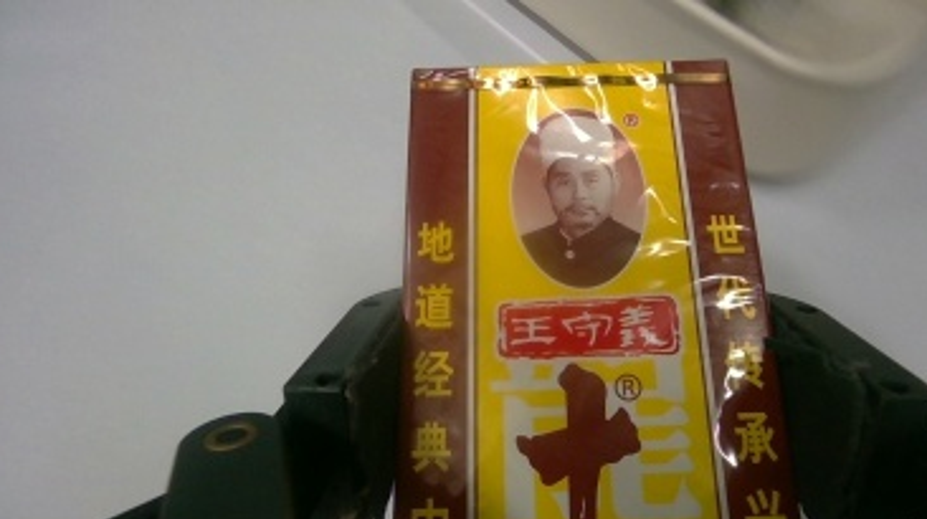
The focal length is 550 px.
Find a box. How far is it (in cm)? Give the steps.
Pixel: (596, 487)
Edge pixels: (409, 334), (766, 334)
Size in pixels = 766 - 409 = 357 px
Physical size ~ 5.1 cm
Depth = focal length * physical size / size in pixels = 550 * 5.1 / 357 = 7.9 cm
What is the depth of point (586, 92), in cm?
8.9
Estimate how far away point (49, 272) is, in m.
0.17
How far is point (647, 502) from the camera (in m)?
0.07
